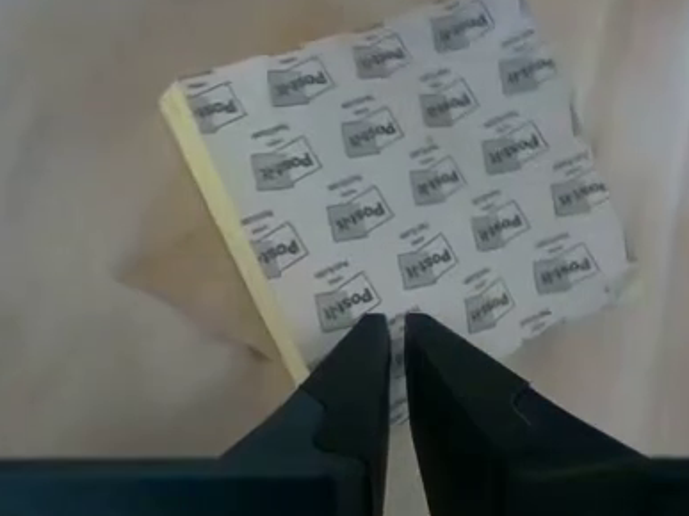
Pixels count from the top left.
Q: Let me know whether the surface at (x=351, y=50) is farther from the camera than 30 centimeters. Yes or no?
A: no
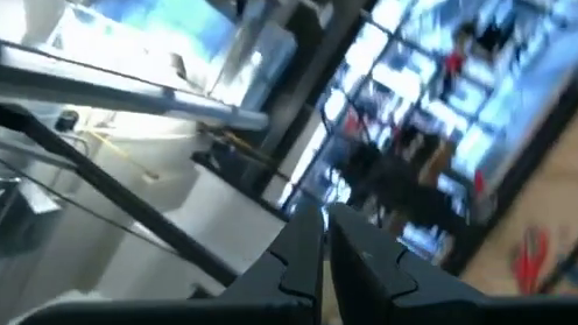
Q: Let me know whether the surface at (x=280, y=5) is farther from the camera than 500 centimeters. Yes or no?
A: no
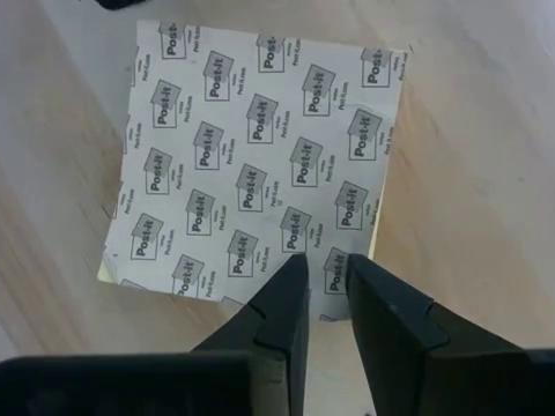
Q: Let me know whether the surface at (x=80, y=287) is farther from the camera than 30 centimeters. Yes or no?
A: no
